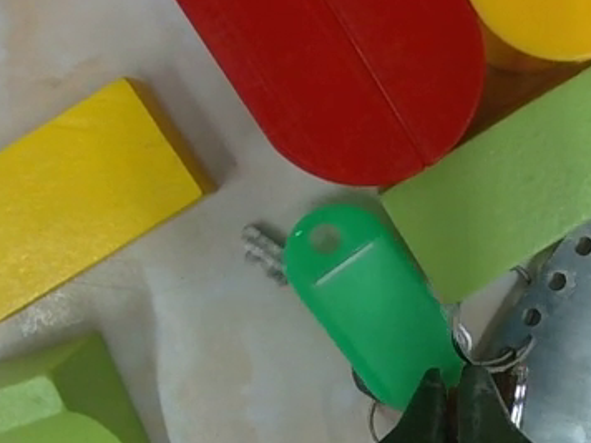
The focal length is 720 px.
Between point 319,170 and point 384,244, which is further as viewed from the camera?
point 384,244

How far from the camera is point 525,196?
122 mm

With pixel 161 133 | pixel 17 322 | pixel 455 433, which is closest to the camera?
pixel 455 433

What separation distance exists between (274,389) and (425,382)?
0.128 ft

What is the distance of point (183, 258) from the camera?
0.155 m

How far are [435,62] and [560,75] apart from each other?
2.5 centimetres

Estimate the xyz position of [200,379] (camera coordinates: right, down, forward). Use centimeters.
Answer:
(-2.0, 3.4, 15.8)

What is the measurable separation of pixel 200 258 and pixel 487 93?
67 mm

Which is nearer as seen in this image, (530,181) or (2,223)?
(530,181)

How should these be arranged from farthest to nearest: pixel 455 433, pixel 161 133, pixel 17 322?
pixel 17 322 > pixel 161 133 > pixel 455 433

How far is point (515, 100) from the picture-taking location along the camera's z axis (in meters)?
0.124

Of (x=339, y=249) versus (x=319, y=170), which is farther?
(x=339, y=249)

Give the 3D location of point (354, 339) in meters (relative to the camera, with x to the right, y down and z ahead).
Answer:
(0.012, 0.023, 0.143)

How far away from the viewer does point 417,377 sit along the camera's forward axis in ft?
0.472

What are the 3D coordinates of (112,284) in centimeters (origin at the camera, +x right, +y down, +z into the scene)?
(-3.6, 1.3, 15.7)

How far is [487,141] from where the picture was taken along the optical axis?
121 mm

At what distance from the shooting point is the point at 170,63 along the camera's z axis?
0.492 feet

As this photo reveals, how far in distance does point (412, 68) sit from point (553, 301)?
0.211 feet

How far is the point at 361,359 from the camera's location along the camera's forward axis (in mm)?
144

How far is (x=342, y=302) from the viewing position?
14.2 cm

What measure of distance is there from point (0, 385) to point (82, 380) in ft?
0.044

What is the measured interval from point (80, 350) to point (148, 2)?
6.8 cm

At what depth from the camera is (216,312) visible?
0.156m
